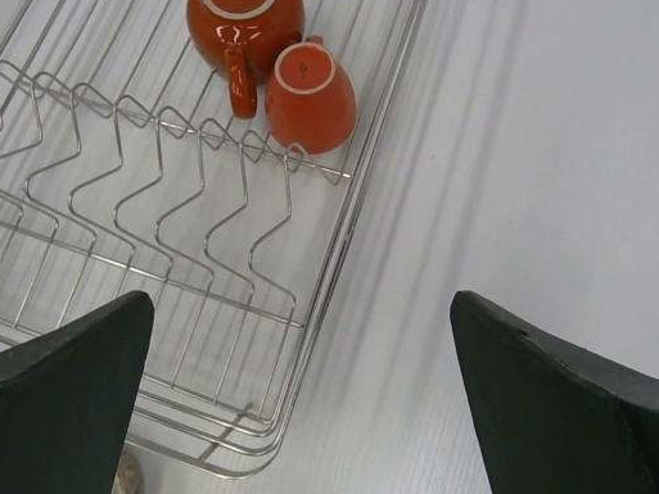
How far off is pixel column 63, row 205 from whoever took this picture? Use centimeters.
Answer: ~37.8 cm
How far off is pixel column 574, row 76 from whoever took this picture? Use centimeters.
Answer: ~39.4 cm
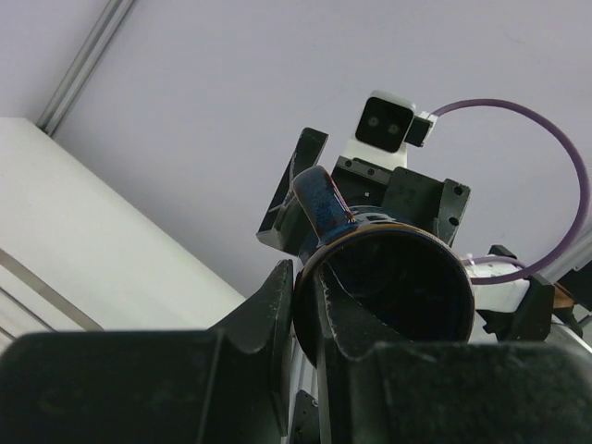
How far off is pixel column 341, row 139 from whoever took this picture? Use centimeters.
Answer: ~75.0 cm
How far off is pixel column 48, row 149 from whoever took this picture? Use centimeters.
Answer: ~70.1 cm
